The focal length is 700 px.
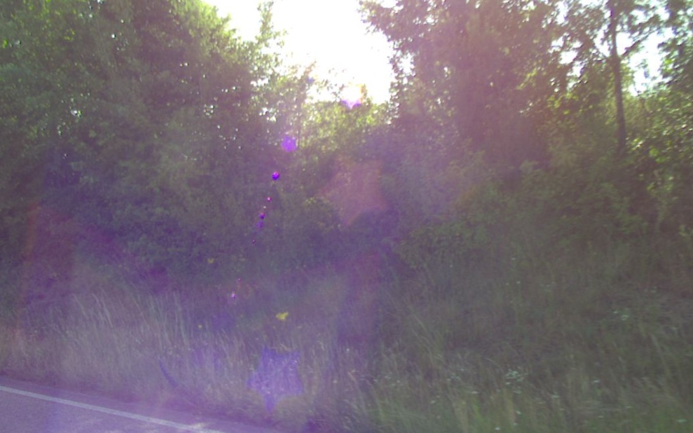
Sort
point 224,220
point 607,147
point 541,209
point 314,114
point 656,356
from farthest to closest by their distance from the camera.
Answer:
point 314,114 → point 224,220 → point 607,147 → point 541,209 → point 656,356

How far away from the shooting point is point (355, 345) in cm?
954

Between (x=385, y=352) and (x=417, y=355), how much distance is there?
2.30 ft

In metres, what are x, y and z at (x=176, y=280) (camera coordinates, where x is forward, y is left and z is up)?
(12.84, 3.21, -1.18)

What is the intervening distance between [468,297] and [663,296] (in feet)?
7.43

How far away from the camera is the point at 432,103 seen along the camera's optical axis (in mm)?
11549

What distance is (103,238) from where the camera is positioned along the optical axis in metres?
15.1

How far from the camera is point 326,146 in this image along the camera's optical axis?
544 inches

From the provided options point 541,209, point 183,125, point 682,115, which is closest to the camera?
point 541,209

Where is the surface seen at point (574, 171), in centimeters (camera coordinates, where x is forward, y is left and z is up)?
(994, -298, 57)

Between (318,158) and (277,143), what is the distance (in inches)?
37.5

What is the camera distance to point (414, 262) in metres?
10.4

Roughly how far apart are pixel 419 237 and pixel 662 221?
3.06 metres

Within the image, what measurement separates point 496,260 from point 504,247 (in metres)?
0.27

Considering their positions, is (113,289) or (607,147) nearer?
(607,147)

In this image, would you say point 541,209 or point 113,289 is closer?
point 541,209

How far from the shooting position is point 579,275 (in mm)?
9253

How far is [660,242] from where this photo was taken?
9238mm

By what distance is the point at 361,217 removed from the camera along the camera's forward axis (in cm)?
1077

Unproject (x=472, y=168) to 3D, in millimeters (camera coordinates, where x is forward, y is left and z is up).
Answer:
(10280, -1725, 650)

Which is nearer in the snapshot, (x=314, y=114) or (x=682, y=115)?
(x=682, y=115)

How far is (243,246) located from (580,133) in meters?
5.81

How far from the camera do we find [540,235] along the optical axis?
991 cm
